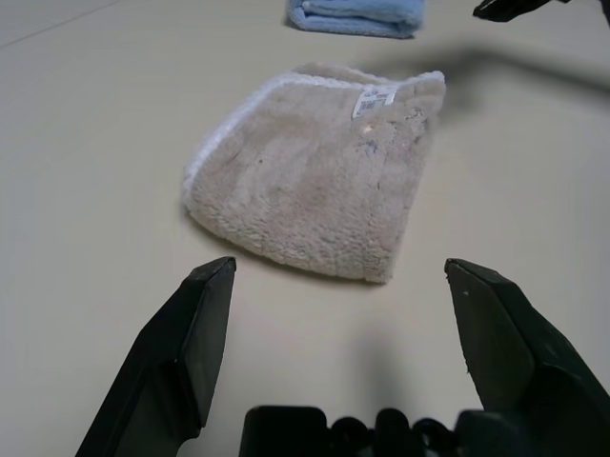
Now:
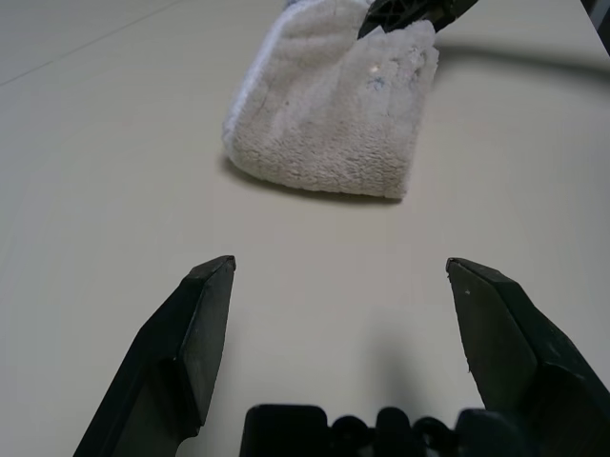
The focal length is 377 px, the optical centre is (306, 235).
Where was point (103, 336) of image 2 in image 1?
[6, 437]
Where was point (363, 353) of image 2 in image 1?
out of view
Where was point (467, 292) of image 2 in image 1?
on the gripper
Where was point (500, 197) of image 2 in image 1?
hidden
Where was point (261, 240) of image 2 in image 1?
hidden
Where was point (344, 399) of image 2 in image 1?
out of view
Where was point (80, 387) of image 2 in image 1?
out of view
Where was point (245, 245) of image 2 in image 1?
hidden
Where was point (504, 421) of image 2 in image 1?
on the gripper
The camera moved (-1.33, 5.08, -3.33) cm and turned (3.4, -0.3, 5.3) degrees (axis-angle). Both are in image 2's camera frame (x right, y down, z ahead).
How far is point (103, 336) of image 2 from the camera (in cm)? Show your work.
Same point in image 1: (6, 437)
Lens distortion: small
Corrected for the turn = (6, 437) rotated by (-3.4, 0.3, -5.3) degrees = (20, 494)
Disparity in y = 494 - 336 = 158 px
Pixels from centre = 494 - 235 = 259 px
Depth = (focal length × move down - pixels from centre × move ahead) / disparity = (377 × 5.08 - 259 × (-3.33)) / 158 = (1915.16 - (-862.47)) / 158 = 2777.63 / 158 = 17.6 cm
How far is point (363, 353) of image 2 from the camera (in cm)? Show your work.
Same point in image 1: out of view, so can't triangulate
Depth by eye ≈ 16.9 cm
